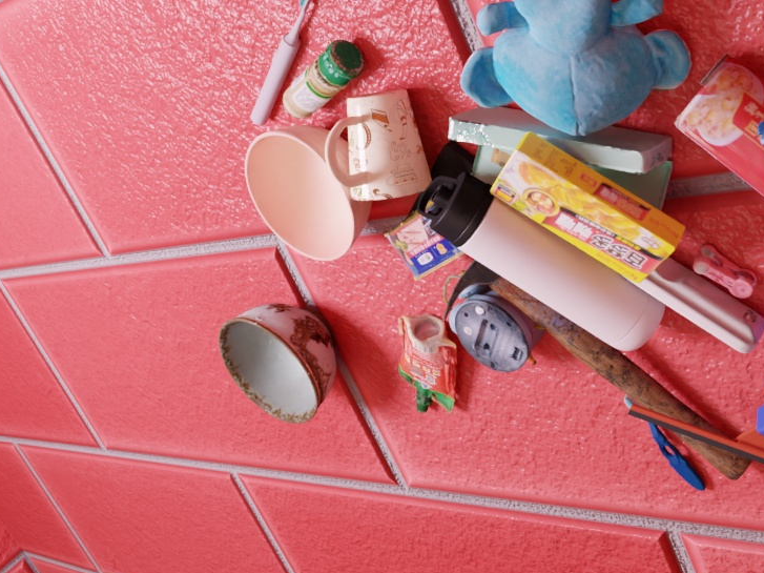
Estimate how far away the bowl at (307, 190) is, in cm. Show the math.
Edges: (290, 126), (330, 261)
Physical span ≈ 15.1 cm
Apparent span = √((330 − 290)² + (261 − 126)²) = 141 px
Focal length ≈ 960 px
Depth = focal length × physical span ÷ apparent span = 960 × 15.1 ÷ 141 = 102.8 cm
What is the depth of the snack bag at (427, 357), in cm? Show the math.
Edges: (424, 313), (424, 411)
Physical span ≈ 11.5 cm
Apparent span = 411 − 313 = 98 px
Depth = focal length × physical span ÷ apparent span = 960 × 11.5 ÷ 98 = 112.7 cm
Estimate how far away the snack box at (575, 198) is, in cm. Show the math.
Edges: (509, 158), (669, 257)
Physical span ≈ 15.7 cm
Apparent span = √((669 − 509)² + (257 − 158)²) = 188 px
Depth = focal length × physical span ÷ apparent span = 960 × 15.7 ÷ 188 = 80.2 cm
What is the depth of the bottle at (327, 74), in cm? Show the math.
Edges: (356, 46), (289, 114)
Physical span ≈ 9.6 cm
Apparent span = √((356 − 289)² + (114 − 46)²) = 95 px
Depth = focal length × physical span ÷ apparent span = 960 × 9.6 ÷ 95 = 97.0 cm
